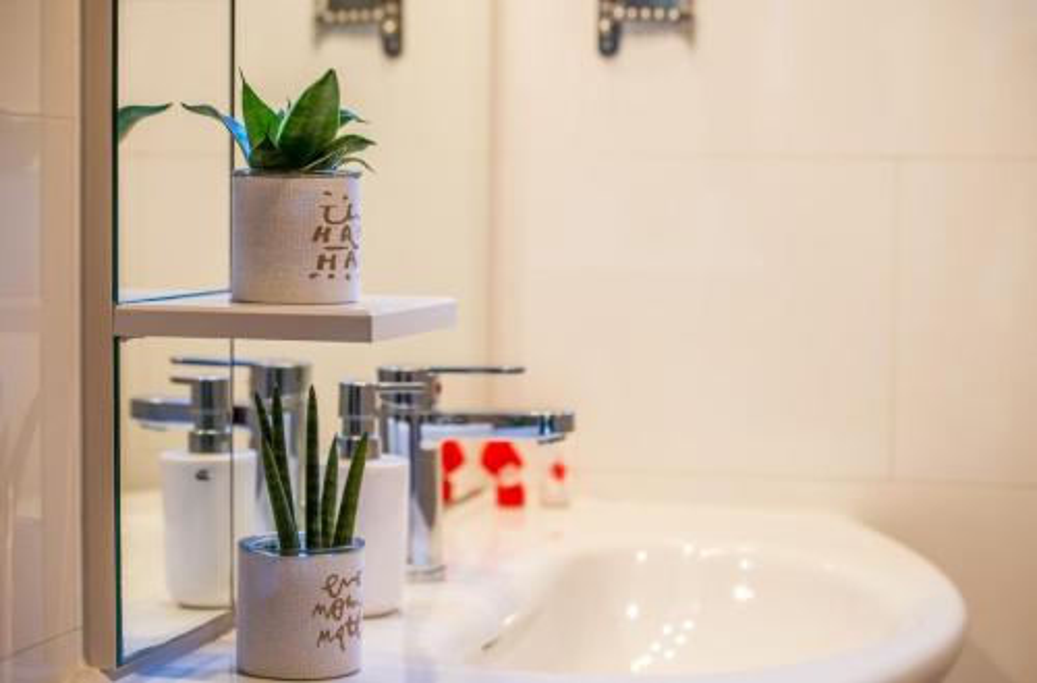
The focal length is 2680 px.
Question: Please, the length of the soap dispenser at x=376, y=495?
[A] 0.34 meters
[B] 0.16 meters
Answer: B

Question: For my lab report, what is the width of the small white planter at x=299, y=611?
[A] 0.08 meters
[B] 0.15 meters
[C] 0.04 meters
[D] 0.27 meters
Answer: A

